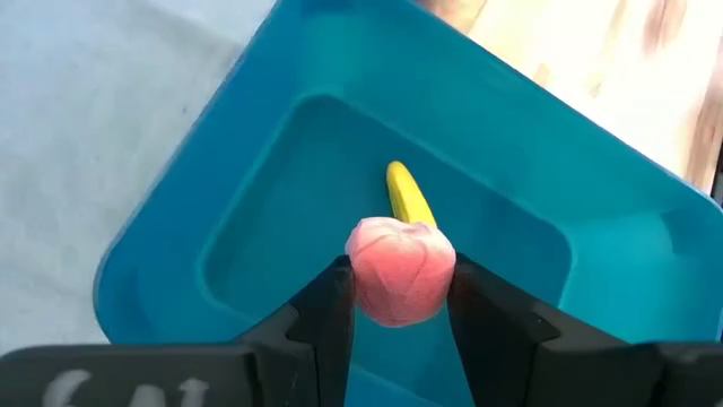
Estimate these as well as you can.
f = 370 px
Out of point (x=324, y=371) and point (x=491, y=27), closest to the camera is point (x=324, y=371).
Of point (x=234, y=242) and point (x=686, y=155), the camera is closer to point (x=234, y=242).
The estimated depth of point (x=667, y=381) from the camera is 1.4 inches.
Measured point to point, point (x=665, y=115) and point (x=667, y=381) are 10.7 inches apart.
